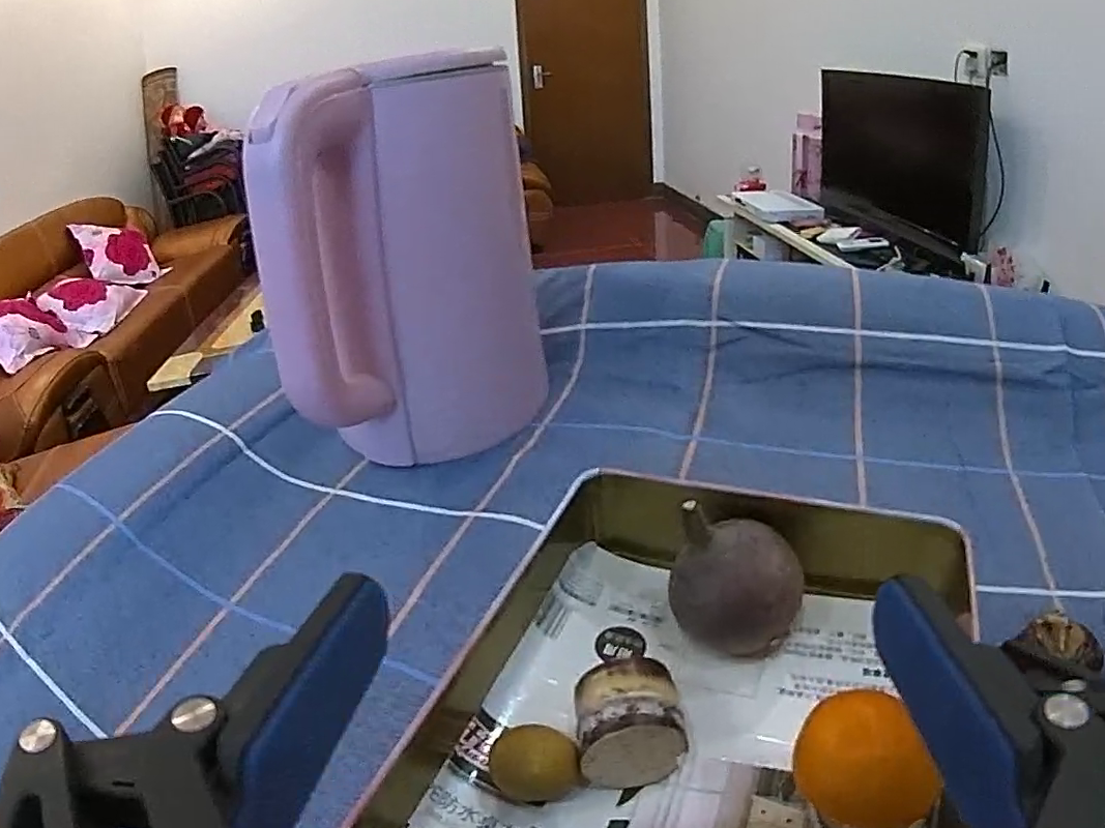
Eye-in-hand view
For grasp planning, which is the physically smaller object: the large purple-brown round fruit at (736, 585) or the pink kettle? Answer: large purple-brown round fruit
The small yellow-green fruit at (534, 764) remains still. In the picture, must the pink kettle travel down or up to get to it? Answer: down
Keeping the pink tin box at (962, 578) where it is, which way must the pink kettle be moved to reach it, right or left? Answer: right
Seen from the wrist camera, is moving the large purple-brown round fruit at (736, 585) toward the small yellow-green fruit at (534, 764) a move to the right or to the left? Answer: left
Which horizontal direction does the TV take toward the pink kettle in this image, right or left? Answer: left
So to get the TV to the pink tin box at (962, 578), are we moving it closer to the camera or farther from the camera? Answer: closer
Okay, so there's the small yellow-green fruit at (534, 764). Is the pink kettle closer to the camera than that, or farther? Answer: farther
